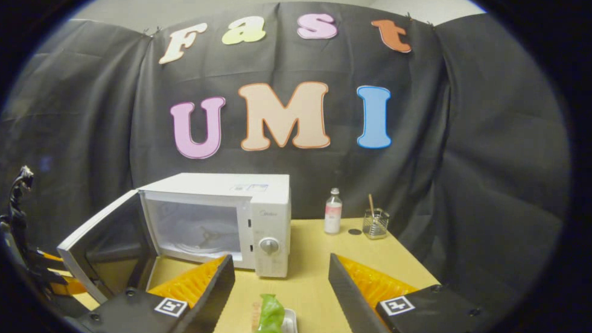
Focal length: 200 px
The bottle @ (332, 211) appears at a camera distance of 616 millimetres.
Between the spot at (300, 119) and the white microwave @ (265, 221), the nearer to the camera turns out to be the white microwave @ (265, 221).
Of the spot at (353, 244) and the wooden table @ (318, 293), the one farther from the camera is the spot at (353, 244).
